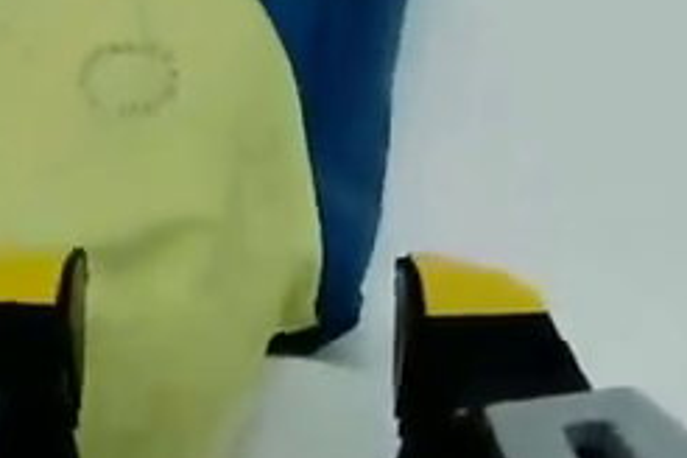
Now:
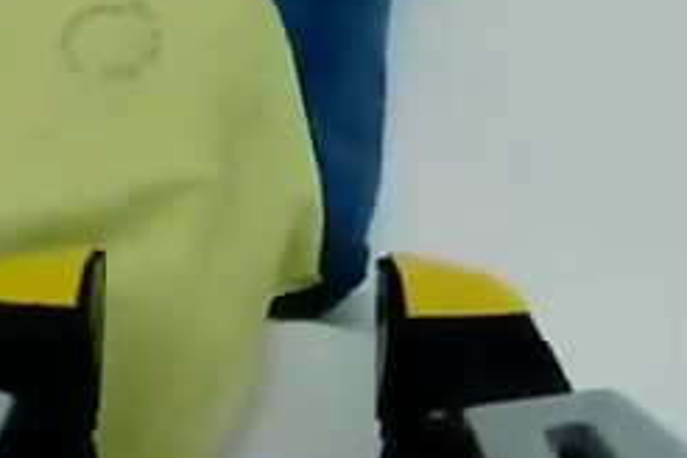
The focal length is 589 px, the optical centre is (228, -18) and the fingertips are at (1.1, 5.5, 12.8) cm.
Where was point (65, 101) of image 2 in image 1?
[82, 136]
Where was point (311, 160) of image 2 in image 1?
[312, 204]
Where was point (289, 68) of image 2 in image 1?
[296, 112]
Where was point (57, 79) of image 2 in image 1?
[75, 113]
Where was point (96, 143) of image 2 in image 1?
[110, 179]
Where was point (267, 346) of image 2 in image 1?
[267, 379]
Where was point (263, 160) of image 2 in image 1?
[268, 202]
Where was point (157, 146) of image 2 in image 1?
[169, 184]
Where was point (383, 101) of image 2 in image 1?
[387, 147]
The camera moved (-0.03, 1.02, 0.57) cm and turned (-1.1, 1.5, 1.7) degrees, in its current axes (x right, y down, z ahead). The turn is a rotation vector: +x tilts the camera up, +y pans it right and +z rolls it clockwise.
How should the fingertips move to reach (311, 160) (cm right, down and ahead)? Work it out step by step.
In image 1: (312, 204)
Lens distortion: too large to triangulate
Depth ≈ 14.1 cm
Right of the camera ≈ 2.1 cm
Down from the camera ≈ 4.4 cm
Offset = (right, down, depth) - fingertips = (2.1, 4.4, 14.1) - (1.1, 5.5, 12.8) = (1.0, -1.1, 1.3) cm
Between the fingers? maybe
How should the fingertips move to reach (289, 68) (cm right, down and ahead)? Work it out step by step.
In image 1: (296, 112)
Lens distortion: small
With the camera's turn undone = (296, 112) rotated by (1.1, -1.5, -1.7) degrees = (284, 98)
Disparity in y = 98 - 68 = 30 px
Pixels from centre = 98 - (-18) = 116 px
Depth = (focal length * move down - pixels from centre * move ahead) / disparity = (589 * 1.02 - 116 * 0.57) / 30 = (600.78 - 66.12) / 30 = 534.66 / 30 = 17.8 cm
Right of the camera = (x - centre x) * depth / focal length = (289 - 228) * 17.8 / 589 = 1.8 cm
Down from the camera = (y - centre y) * depth / focal length = (68 - (-18)) * 17.8 / 589 = 2.6 cm
Offset = (right, down, depth) - fingertips = (1.8, 2.6, 17.8) - (1.1, 5.5, 12.8) = (0.7, -2.9, 5.0) cm
Between the fingers? no
